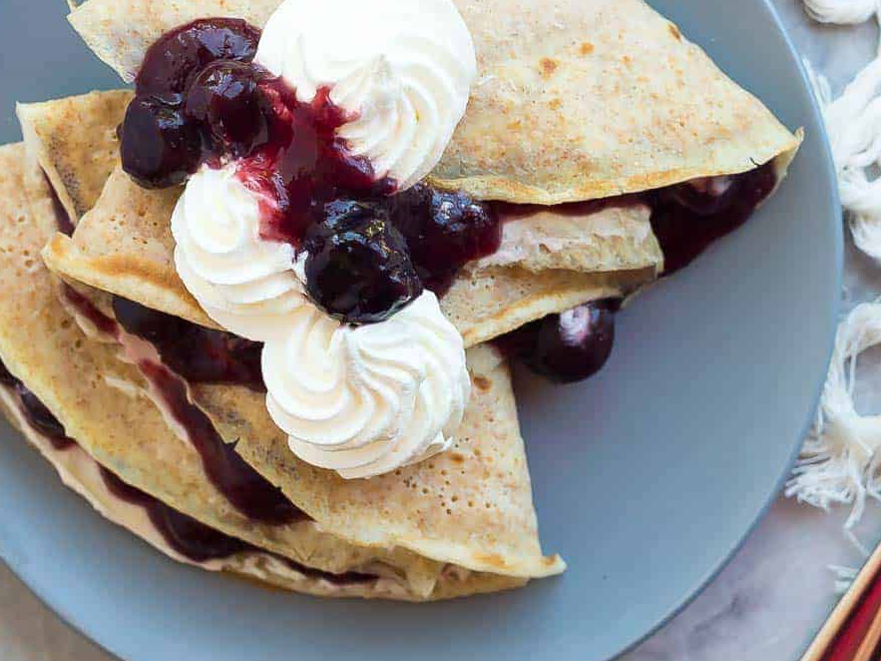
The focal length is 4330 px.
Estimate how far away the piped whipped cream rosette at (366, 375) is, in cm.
90.9
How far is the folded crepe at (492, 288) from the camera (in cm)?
93.1
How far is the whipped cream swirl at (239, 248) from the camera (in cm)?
90.5
